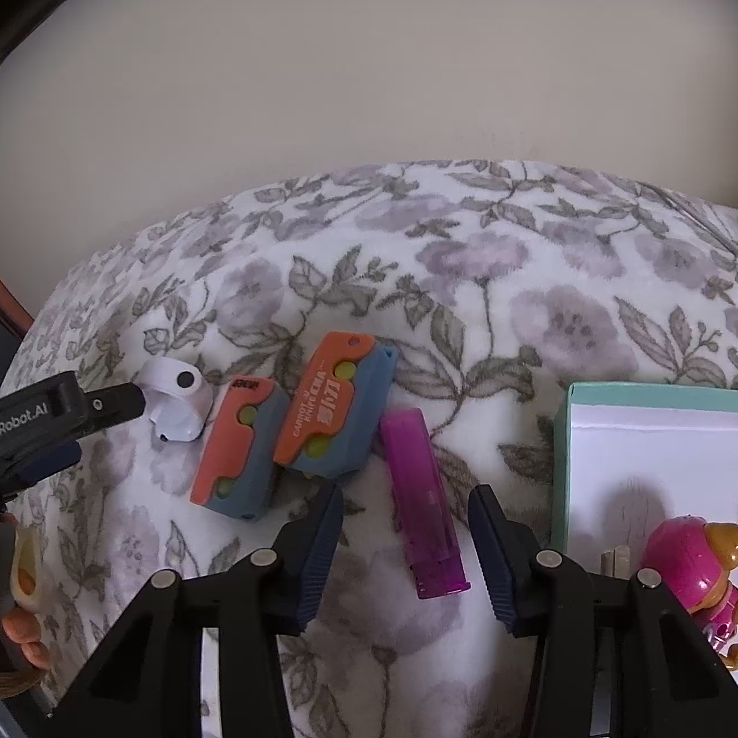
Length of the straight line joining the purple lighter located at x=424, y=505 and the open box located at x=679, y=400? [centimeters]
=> 12.0
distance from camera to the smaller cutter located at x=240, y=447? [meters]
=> 0.148
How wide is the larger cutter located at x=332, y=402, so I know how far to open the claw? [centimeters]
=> 4.1
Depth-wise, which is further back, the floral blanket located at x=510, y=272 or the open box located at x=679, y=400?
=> floral blanket
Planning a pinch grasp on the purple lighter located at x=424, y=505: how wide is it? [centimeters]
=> 2.2
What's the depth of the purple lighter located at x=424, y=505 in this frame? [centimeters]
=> 13.3
